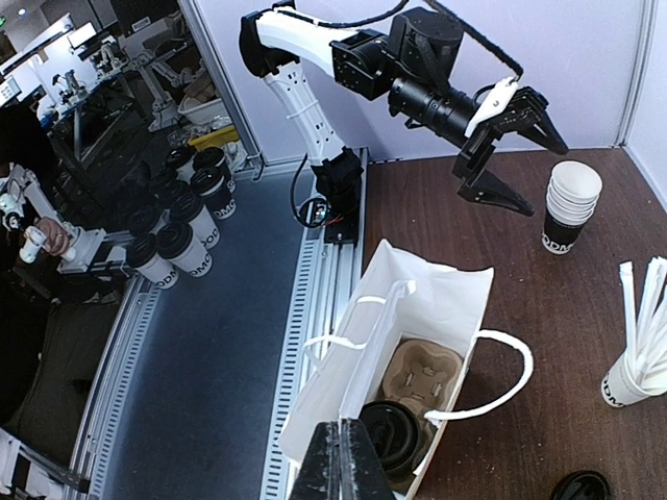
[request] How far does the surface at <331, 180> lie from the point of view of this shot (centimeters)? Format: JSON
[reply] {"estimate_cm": 64.8}
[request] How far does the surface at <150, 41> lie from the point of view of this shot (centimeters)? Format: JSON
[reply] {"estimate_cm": 342.5}
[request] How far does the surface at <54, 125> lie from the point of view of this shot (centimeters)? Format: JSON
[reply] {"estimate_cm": 245.4}
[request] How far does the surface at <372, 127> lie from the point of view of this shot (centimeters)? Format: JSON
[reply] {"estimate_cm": 84.6}
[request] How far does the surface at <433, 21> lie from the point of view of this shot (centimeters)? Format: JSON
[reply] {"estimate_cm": 28.7}
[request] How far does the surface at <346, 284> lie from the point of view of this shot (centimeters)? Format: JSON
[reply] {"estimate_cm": 64.1}
